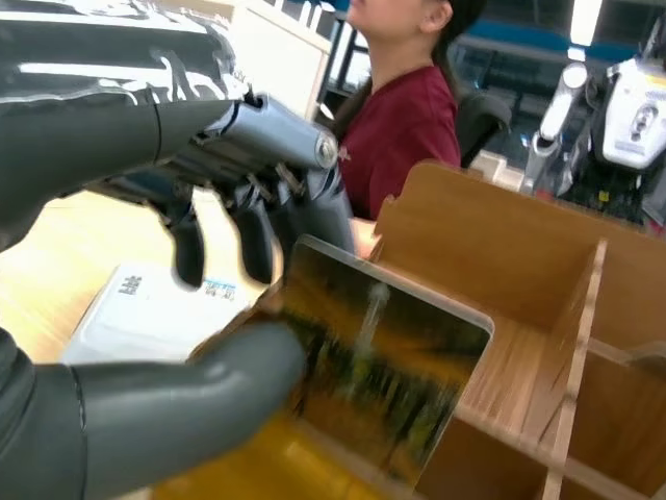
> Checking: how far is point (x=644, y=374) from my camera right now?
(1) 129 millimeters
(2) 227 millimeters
(1)
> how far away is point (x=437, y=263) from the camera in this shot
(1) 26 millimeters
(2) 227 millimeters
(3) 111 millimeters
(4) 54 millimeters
(2)
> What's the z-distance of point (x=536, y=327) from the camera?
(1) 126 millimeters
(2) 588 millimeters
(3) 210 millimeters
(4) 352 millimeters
(3)
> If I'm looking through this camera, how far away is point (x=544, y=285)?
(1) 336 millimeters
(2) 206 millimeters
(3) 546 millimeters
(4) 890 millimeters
(2)
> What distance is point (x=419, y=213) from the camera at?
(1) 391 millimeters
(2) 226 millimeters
(2)
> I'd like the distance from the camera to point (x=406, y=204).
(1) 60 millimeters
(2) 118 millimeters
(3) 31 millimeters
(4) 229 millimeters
(4)
